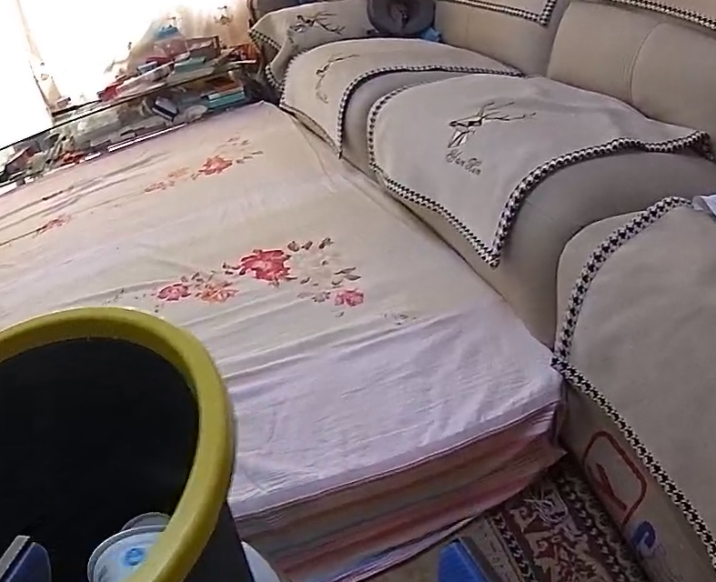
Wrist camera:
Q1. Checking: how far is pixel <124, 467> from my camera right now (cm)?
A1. 34.4 centimeters.

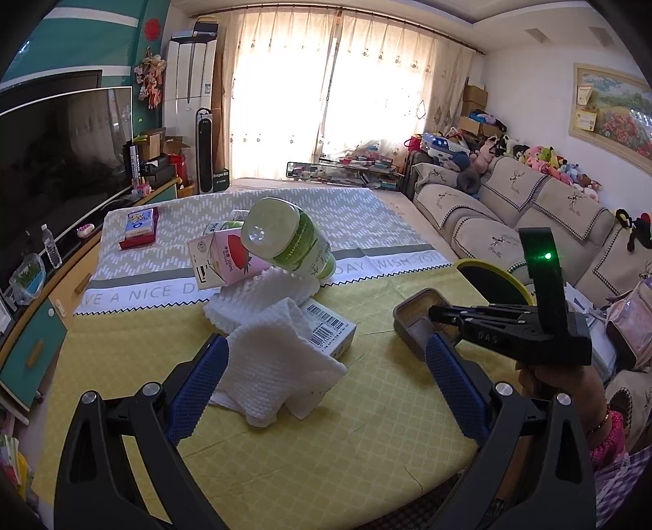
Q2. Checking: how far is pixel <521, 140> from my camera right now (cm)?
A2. 163.7 centimeters.

